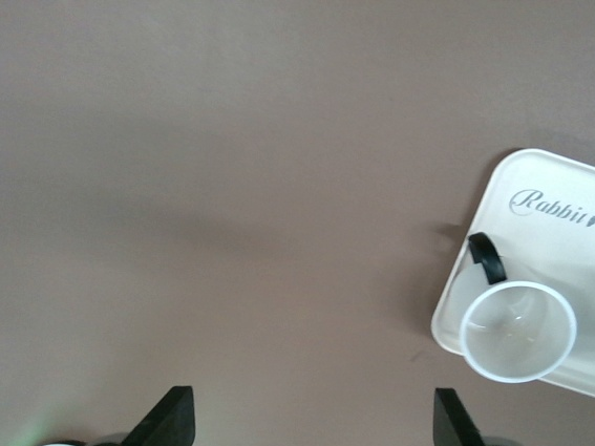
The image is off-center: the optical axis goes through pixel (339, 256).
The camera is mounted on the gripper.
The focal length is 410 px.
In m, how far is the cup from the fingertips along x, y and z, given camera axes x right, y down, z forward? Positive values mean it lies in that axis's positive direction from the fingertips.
[0.197, 0.007, 0.261]
